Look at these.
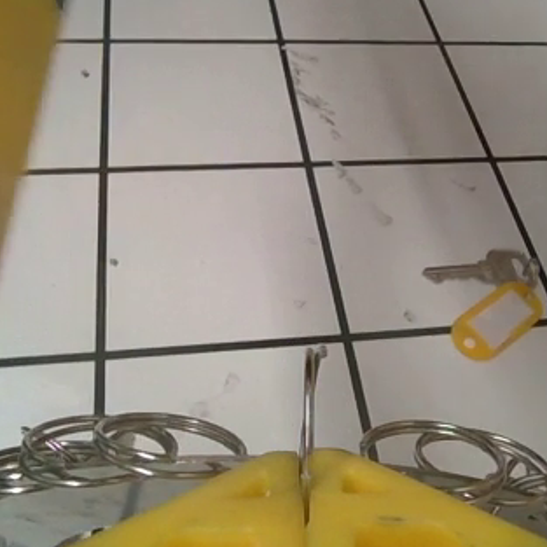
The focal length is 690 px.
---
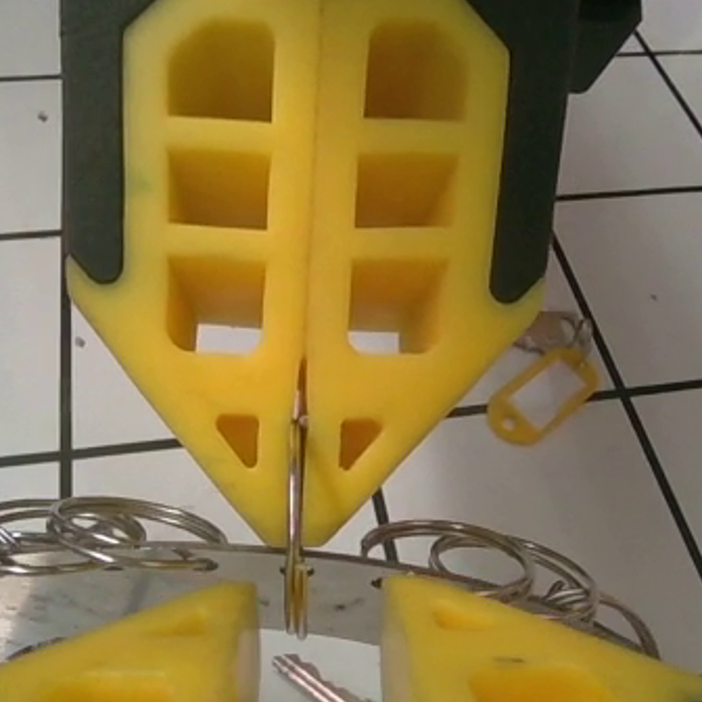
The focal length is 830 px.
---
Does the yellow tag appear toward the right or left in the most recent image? right
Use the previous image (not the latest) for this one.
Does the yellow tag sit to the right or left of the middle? right
